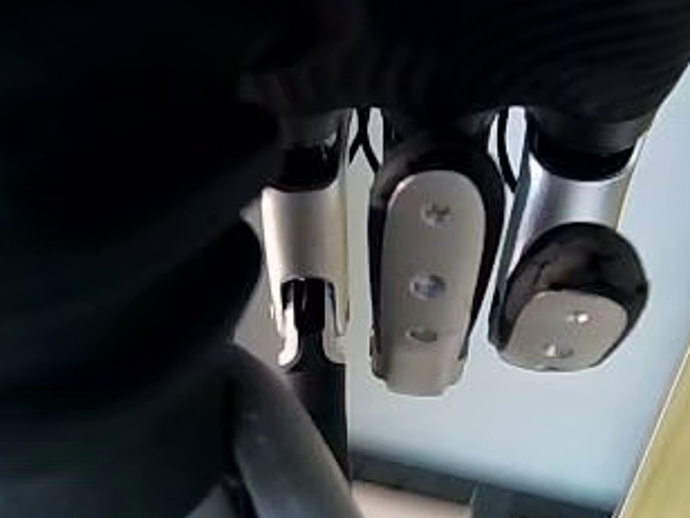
From the camera's point of view, is the spot at x=498, y=335 or the spot at x=319, y=131 farther away?
spot at x=498, y=335
The spot at x=455, y=355 or the spot at x=623, y=261: which one is farther away from the camera?
spot at x=455, y=355
Depth-wise, how much farther is the spot at x=451, y=350 than the spot at x=148, y=436? In mm, please. Just the number.
61
From the camera, how far is the spot at x=590, y=108? In mm, please. Just the number.
82
